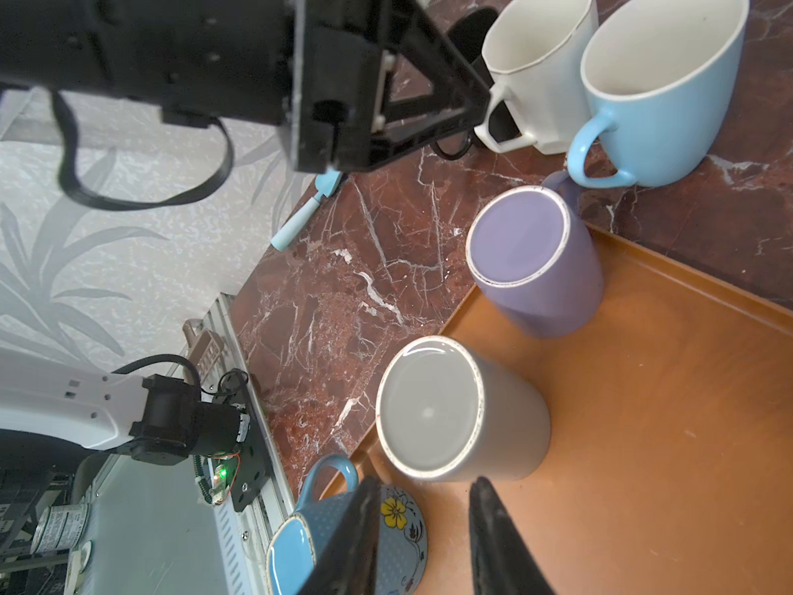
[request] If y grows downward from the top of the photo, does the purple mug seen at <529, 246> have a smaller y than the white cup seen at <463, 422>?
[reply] Yes
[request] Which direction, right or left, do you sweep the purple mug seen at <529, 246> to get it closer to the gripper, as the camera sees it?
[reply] Left
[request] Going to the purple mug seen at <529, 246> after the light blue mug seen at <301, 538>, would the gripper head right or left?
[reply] Right
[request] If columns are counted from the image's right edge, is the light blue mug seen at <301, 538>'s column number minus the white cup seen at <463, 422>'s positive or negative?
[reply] Positive
